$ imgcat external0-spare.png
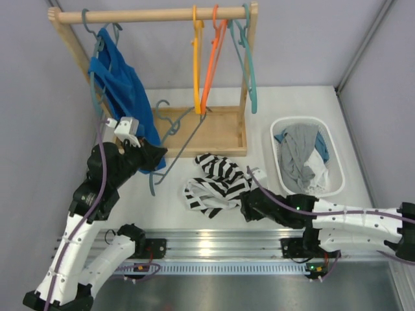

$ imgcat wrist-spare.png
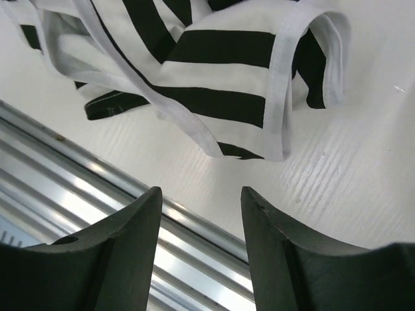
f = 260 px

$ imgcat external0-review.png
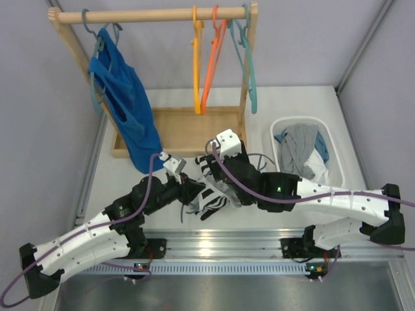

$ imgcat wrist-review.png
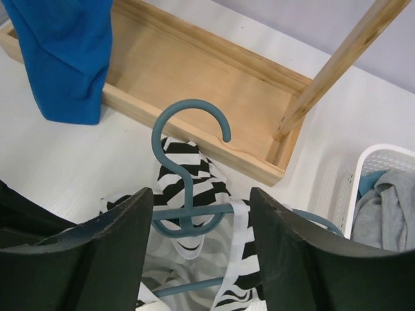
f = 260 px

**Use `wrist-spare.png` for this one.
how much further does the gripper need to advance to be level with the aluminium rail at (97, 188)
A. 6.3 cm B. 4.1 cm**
A.

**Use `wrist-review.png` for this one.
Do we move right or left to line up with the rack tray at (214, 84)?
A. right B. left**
A.

